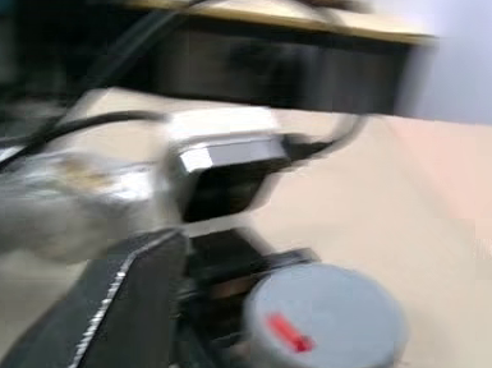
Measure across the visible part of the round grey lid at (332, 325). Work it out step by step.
Physical size ≈ 6.8 cm
Endpoints: (246, 304), (403, 344)
Size in the image = √((403 − 246)² + (344 − 304)²) = 162 px
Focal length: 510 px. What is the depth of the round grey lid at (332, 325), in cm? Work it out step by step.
Depth = focal length × physical size ÷ size in the image = 510 × 6.8 ÷ 162 = 21.4 cm
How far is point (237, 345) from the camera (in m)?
0.223
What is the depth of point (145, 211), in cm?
27.6
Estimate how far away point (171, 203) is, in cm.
22.5
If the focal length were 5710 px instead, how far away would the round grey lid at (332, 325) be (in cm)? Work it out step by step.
Depth = focal length × physical size ÷ size in the image = 5710 × 6.8 ÷ 162 = 239.7 cm
